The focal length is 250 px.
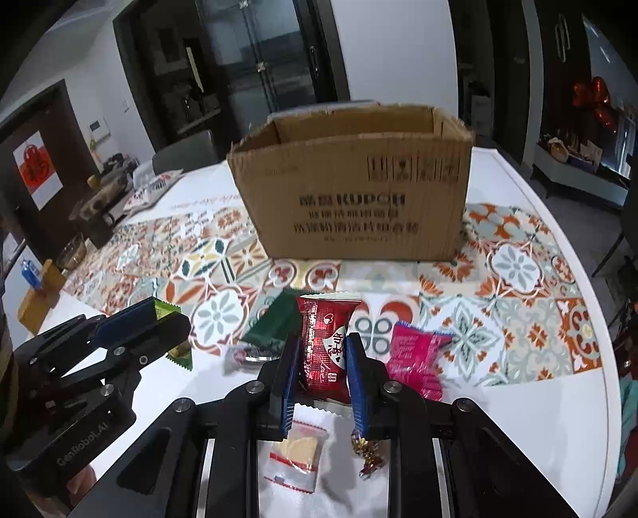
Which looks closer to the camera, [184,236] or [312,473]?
[312,473]

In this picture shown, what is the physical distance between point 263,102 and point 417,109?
1.432 meters

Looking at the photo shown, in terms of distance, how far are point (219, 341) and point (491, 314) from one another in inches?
11.69

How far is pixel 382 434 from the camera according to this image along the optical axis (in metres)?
0.066

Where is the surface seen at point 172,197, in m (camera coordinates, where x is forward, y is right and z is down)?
(0.612, -0.450, -0.230)

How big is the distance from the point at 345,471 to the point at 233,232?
1.226ft

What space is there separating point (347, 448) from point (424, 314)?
147 mm

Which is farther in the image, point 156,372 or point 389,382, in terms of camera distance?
point 156,372

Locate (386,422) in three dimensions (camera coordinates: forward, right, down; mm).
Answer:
(66, 20, 47)

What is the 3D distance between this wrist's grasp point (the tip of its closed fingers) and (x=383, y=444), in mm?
113

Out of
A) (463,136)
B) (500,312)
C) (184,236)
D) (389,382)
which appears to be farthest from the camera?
(184,236)

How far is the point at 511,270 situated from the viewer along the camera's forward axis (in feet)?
0.781

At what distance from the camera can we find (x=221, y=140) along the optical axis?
2.205m

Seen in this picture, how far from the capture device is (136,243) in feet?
1.562

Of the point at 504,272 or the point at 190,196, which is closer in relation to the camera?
the point at 504,272

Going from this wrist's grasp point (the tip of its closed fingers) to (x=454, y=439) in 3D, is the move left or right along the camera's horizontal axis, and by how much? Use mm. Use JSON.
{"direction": "right", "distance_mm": 39}

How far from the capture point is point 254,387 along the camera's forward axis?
0.075 m

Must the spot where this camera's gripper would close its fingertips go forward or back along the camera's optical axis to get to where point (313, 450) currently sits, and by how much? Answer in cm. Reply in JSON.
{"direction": "forward", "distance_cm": 2.9}

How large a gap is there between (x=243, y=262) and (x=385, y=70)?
1255mm

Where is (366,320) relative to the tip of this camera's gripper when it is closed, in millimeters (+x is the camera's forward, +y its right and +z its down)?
(110, 43, 10)

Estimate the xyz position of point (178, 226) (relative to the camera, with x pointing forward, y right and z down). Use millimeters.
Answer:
(465, -315, -106)

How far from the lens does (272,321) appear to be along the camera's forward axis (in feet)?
0.773

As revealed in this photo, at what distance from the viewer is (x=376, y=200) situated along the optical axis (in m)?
0.220

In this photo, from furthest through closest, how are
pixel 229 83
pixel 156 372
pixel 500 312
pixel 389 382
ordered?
pixel 229 83 > pixel 156 372 > pixel 500 312 > pixel 389 382

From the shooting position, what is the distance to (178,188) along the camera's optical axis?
65.9 cm

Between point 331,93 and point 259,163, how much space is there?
4.314ft

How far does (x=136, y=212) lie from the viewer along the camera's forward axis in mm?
632
